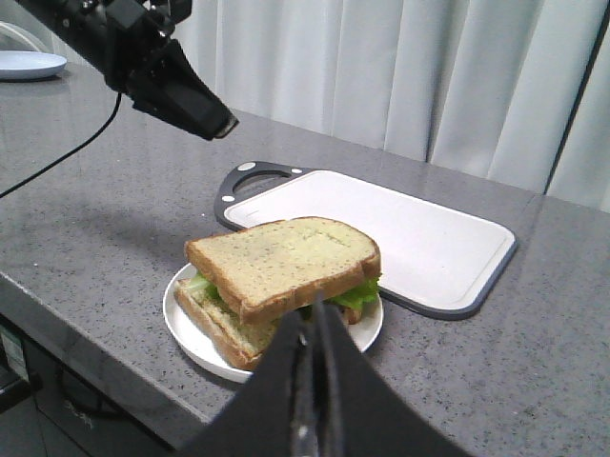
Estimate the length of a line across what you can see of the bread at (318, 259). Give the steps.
Physical size: about 13.7 cm
Opposite edges: (215, 284), (378, 246)
Size in the image = sqrt((378 - 215)^2 + (284 - 246)^2) = 167 px
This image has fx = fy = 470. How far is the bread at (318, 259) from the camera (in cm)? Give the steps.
Distance from the camera = focal length * physical size / size in the image = 470 * 13.7 / 167 = 38.6 cm
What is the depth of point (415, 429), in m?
0.07
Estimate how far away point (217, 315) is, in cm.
36.3
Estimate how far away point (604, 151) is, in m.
0.68
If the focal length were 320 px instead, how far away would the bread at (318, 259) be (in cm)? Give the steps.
Distance from the camera = focal length * physical size / size in the image = 320 * 13.7 / 167 = 26.3 cm
